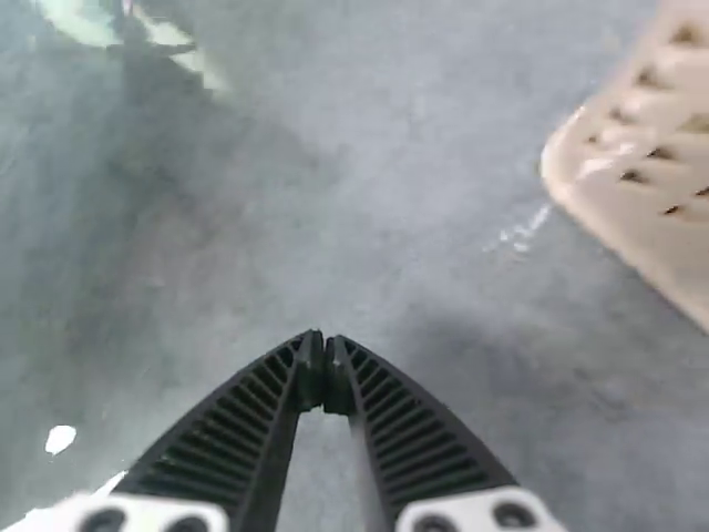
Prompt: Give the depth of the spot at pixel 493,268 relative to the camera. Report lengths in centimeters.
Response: About 17.7 cm.

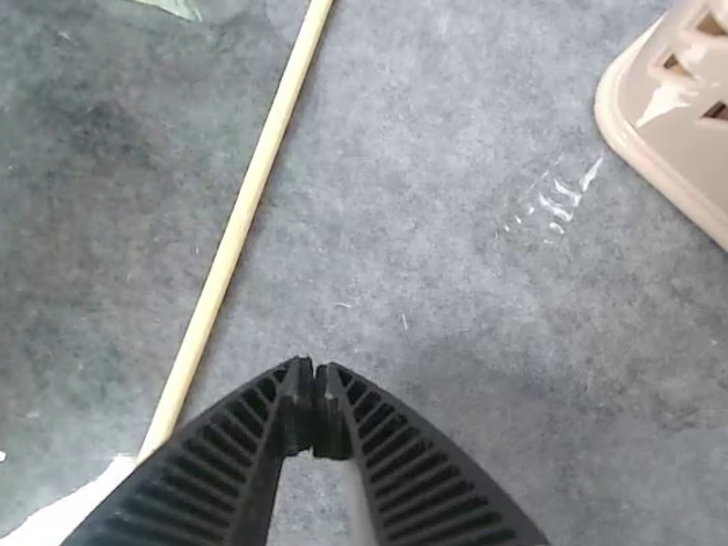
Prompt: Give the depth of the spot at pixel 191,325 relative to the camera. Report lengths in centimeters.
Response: About 16.5 cm.

